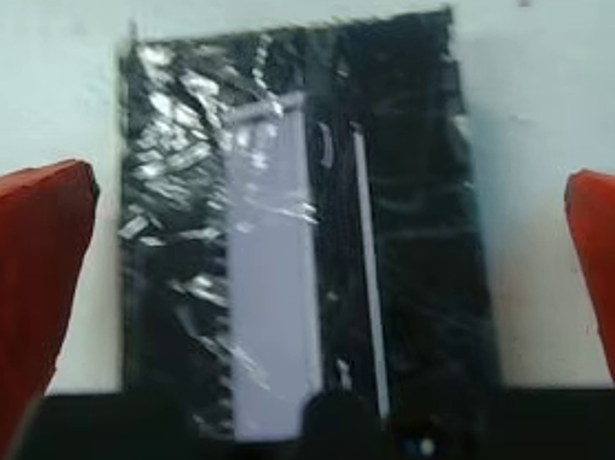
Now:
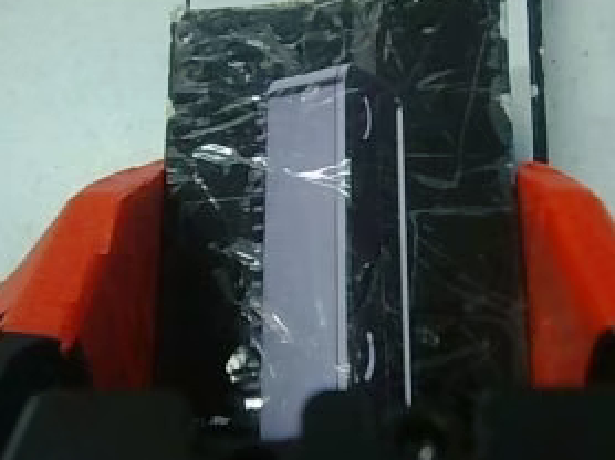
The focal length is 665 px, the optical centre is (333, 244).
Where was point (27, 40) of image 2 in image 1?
out of view
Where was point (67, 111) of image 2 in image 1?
out of view
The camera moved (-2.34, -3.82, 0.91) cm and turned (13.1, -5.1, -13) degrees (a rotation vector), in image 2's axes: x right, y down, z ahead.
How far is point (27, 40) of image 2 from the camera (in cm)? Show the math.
Match in image 1: out of view, so can't triangulate
Depth by eye ≈ 18.0 cm
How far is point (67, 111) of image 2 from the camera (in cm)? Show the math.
Match in image 1: out of view, so can't triangulate
Depth by eye ≈ 16.9 cm
